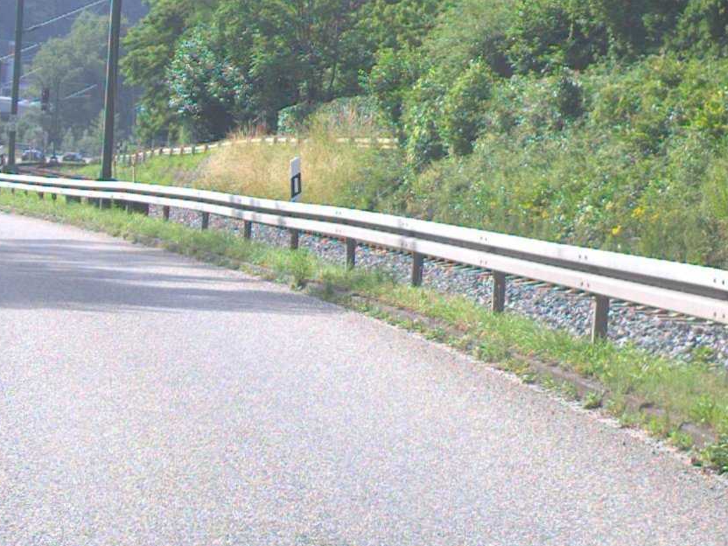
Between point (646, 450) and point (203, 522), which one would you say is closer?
point (203, 522)

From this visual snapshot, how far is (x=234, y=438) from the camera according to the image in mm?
15486

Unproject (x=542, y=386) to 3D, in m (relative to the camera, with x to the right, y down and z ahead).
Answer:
(1.14, 0.72, 19.16)

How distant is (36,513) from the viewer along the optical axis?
40.2 feet

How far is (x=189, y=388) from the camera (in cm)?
1860

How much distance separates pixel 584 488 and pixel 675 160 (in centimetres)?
3236

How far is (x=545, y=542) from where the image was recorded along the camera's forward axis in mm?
11567

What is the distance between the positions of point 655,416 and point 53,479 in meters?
4.26

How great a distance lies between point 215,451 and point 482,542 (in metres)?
3.40

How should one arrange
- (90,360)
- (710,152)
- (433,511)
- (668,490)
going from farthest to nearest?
1. (710,152)
2. (90,360)
3. (668,490)
4. (433,511)

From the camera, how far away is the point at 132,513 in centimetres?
1219

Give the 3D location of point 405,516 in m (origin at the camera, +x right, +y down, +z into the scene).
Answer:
(0.17, 0.98, 12.20)

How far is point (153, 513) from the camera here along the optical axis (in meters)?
12.2

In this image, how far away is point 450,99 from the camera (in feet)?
212

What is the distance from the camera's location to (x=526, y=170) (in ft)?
178

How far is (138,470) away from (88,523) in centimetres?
207

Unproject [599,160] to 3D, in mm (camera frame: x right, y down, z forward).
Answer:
(3913, -1857, 49916)

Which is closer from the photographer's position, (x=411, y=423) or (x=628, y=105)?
(x=411, y=423)

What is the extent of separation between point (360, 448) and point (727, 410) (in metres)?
1.91

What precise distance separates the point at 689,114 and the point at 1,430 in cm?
3141

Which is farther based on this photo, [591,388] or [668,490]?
[591,388]

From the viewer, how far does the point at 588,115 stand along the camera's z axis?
2107 inches

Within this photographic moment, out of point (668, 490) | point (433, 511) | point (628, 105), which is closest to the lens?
point (433, 511)
